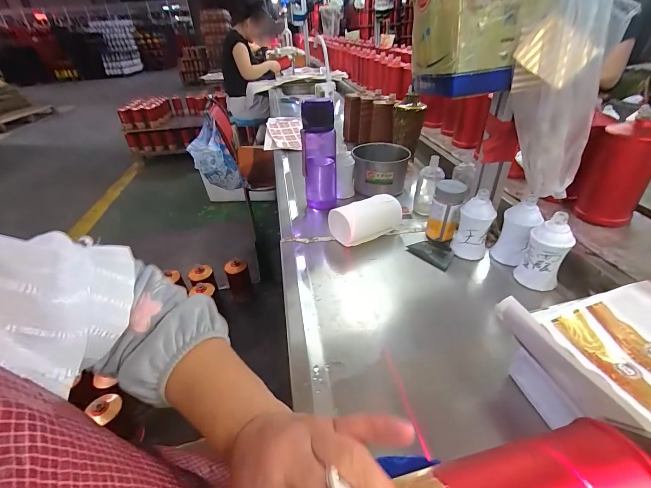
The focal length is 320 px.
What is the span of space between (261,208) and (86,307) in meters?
1.956

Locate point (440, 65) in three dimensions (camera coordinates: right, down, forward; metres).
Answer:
(0.157, -0.243, 0.431)

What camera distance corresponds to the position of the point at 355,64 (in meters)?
2.206

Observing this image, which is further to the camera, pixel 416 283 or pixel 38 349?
pixel 416 283

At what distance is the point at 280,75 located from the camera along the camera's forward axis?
211.7 cm

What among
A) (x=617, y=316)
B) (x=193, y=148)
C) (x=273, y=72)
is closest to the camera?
(x=617, y=316)

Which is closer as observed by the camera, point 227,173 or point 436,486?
point 436,486

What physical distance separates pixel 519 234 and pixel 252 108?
217.3cm

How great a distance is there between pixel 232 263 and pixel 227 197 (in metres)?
1.192

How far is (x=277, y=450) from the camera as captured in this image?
187 mm

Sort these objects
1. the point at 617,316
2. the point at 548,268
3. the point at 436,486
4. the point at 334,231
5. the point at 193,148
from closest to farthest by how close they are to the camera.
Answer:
the point at 436,486 → the point at 617,316 → the point at 548,268 → the point at 334,231 → the point at 193,148

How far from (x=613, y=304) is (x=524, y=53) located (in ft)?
1.087

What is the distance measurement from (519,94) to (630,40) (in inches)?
68.49

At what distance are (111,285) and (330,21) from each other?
1.984m

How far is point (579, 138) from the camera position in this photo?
402 mm

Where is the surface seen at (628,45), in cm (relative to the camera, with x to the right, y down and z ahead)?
(139.5, -91.7, 145.9)

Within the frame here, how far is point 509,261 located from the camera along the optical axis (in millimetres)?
550

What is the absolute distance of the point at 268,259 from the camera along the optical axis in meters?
1.703

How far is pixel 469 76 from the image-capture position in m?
0.414

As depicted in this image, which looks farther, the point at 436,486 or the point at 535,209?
the point at 535,209

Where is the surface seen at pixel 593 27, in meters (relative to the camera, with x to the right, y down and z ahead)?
(0.311, -0.252, 0.368)

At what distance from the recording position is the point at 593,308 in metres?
0.376

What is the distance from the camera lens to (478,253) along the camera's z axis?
566mm
